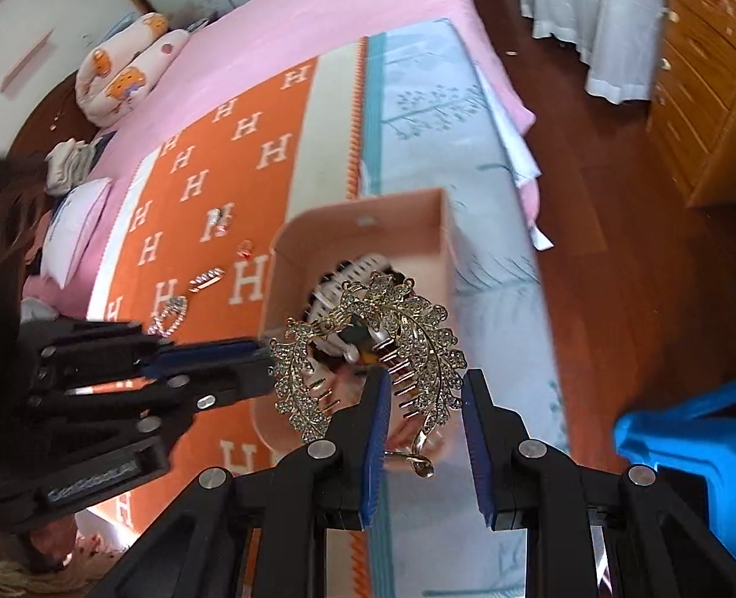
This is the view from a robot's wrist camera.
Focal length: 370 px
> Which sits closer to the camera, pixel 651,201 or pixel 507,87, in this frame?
pixel 507,87
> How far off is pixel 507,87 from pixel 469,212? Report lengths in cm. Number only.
42.9
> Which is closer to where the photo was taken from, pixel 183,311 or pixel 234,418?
pixel 234,418
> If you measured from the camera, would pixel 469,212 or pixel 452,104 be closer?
pixel 469,212
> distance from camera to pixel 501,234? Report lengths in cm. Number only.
26.1
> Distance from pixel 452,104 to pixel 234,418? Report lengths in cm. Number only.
37.2
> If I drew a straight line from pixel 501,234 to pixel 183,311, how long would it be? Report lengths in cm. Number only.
33.6
